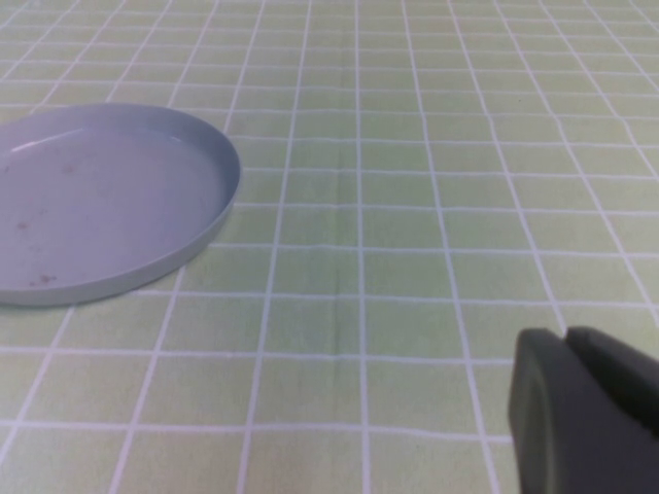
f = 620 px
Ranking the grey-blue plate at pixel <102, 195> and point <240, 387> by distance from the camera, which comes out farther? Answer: grey-blue plate at pixel <102, 195>
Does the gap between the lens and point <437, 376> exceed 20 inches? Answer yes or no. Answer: no
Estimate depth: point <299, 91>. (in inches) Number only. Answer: 22.0
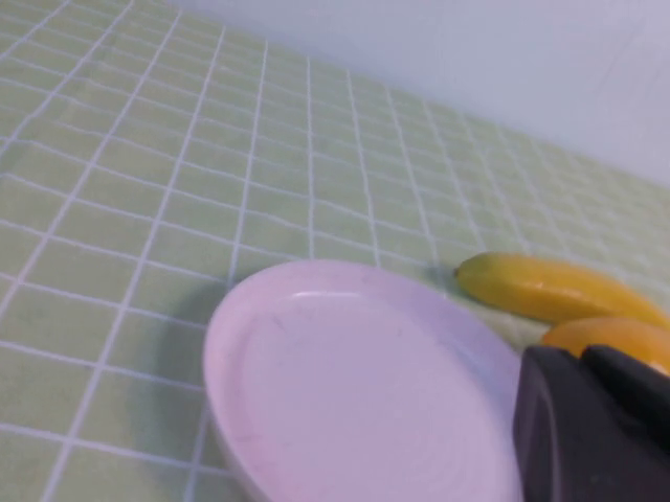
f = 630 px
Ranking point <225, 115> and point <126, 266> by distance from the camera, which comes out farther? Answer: point <225, 115>
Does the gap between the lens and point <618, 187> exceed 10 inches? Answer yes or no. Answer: yes
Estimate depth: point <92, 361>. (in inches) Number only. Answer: 11.1
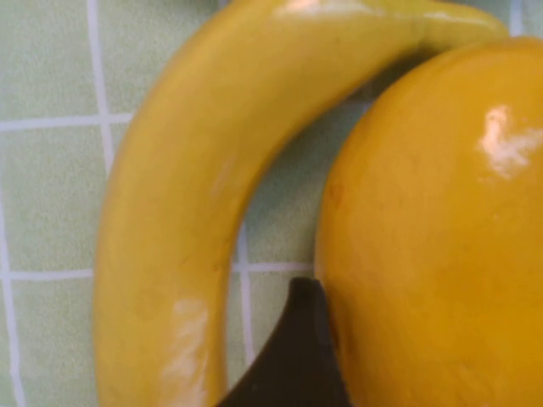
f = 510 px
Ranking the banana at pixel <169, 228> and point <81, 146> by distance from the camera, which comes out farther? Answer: point <81, 146>
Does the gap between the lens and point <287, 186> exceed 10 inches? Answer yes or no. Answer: no
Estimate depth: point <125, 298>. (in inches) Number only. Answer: 5.2
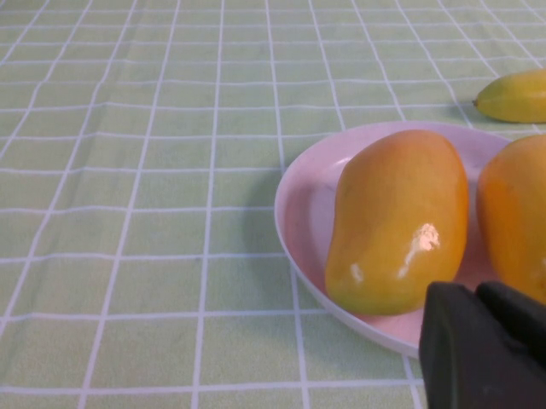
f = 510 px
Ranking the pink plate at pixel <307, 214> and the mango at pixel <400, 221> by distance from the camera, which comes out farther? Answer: pink plate
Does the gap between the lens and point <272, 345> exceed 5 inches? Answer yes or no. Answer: yes
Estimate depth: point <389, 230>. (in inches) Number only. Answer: 9.1
